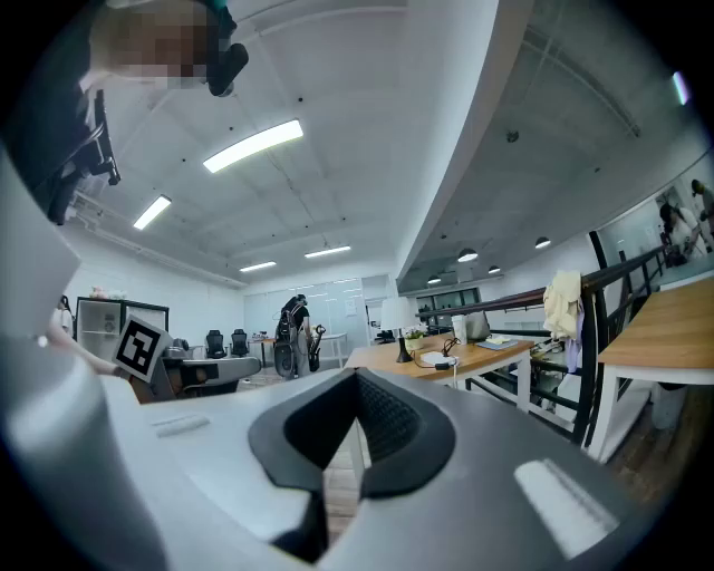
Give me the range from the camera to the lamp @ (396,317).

34.0 in from the camera.

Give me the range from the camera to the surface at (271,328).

189.2 in from the camera.

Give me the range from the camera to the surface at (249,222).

145.4 in from the camera.

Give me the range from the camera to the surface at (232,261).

189.4 in from the camera.

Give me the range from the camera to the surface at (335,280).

200.8 in from the camera.

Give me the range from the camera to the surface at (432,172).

59.7 in from the camera.

